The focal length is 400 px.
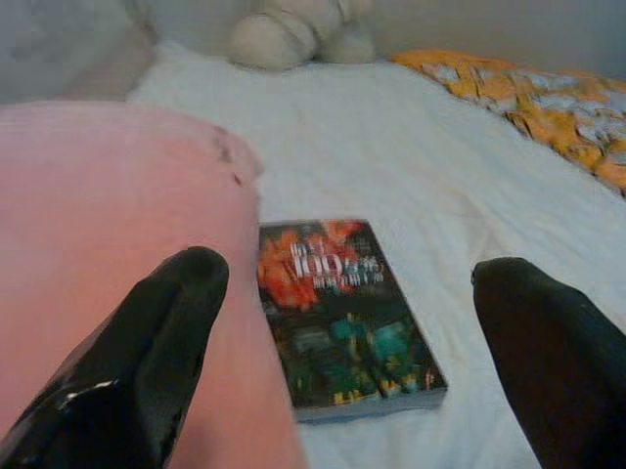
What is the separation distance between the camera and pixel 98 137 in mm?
262

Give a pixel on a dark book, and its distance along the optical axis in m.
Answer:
[342,321], 0.318 m

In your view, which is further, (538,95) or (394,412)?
(538,95)

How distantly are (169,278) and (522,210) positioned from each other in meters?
0.54

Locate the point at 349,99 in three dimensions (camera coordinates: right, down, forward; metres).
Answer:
(0.074, -0.298, 0.863)

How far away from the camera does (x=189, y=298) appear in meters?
0.08

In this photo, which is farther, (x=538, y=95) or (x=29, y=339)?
(x=538, y=95)

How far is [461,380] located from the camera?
298mm

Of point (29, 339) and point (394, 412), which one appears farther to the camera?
point (394, 412)

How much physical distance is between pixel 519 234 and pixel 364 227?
0.20 metres

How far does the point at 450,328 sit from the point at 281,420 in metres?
0.21

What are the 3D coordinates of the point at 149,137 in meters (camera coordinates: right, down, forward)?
(-0.117, -0.070, 0.280)

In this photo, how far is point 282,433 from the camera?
0.17 meters

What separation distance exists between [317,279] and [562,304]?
0.29m

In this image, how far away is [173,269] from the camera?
8.6 cm

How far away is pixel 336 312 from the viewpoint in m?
0.33

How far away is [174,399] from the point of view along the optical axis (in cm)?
7.3

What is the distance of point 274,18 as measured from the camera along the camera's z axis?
39.98 inches
